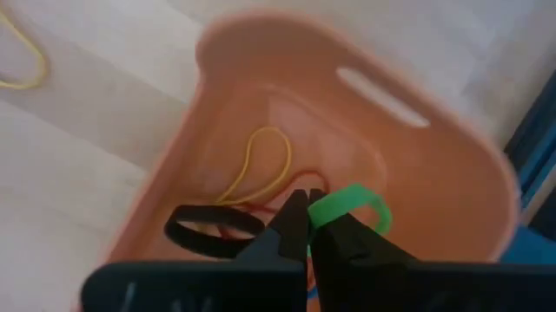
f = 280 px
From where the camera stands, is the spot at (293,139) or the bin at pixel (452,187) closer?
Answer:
the bin at pixel (452,187)
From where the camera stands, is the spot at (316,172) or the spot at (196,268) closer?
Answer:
the spot at (196,268)
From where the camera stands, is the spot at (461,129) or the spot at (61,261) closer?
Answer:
the spot at (461,129)
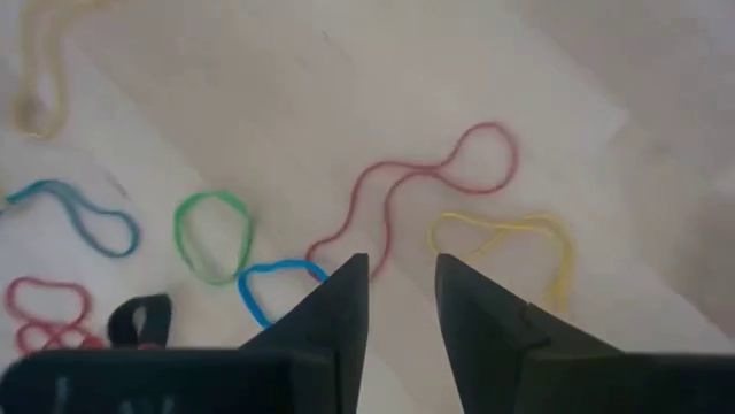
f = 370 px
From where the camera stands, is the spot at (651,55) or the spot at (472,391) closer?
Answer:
the spot at (472,391)
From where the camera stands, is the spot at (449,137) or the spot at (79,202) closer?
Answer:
the spot at (449,137)
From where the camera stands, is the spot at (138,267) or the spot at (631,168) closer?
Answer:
the spot at (631,168)
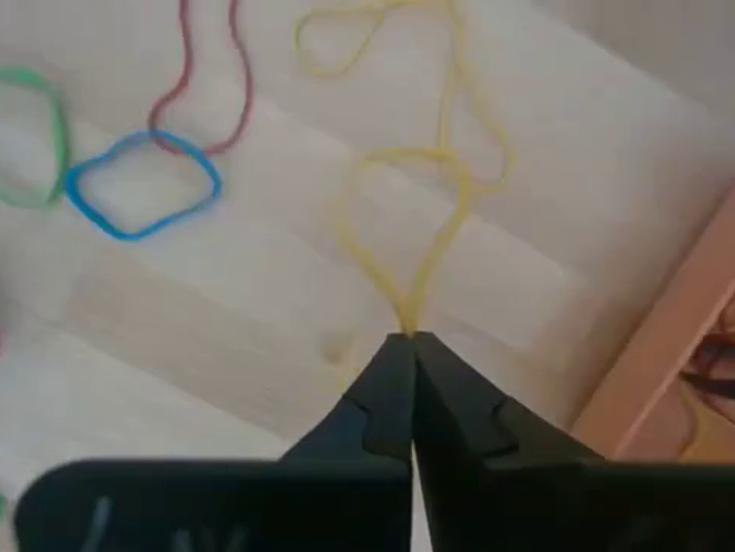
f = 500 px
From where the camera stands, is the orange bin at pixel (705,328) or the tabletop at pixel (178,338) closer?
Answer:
the orange bin
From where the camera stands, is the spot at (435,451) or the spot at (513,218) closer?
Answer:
the spot at (435,451)
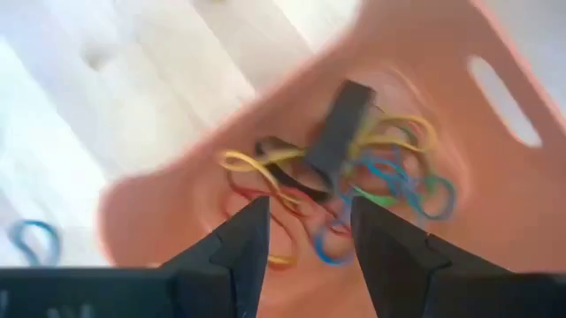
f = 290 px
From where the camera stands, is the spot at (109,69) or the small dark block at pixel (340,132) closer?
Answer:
the small dark block at pixel (340,132)
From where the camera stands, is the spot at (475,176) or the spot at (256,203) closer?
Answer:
the spot at (256,203)
